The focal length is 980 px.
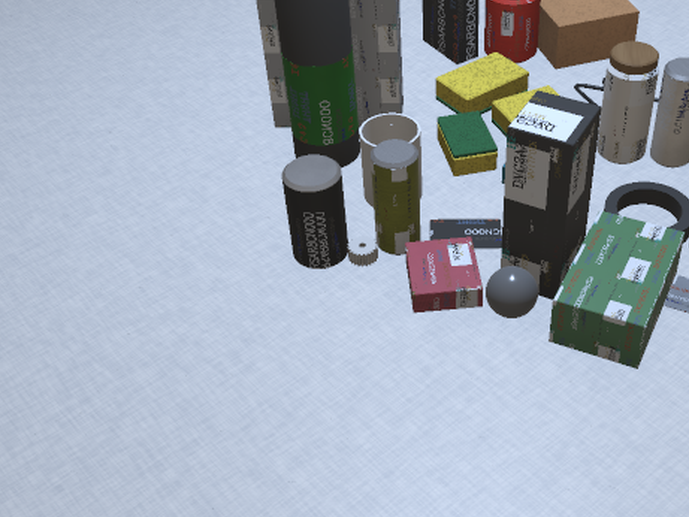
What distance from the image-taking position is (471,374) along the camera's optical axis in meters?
1.008

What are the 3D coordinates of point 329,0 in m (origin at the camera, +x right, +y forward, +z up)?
(-0.017, 1.136, 0.296)

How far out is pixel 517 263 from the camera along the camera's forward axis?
3.519 ft

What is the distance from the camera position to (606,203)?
1.159 meters

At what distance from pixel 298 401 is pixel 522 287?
26.3 cm

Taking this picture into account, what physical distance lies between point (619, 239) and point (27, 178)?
77.0 centimetres

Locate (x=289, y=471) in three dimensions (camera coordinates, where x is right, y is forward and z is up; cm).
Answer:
(-5.3, 93.6, -20.3)

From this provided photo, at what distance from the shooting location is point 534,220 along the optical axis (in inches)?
40.19

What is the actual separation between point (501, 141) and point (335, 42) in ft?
0.913

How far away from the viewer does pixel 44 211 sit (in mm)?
1265

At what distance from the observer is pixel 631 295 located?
0.988 meters

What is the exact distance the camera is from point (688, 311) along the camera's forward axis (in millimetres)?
1050

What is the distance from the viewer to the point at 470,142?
1251mm
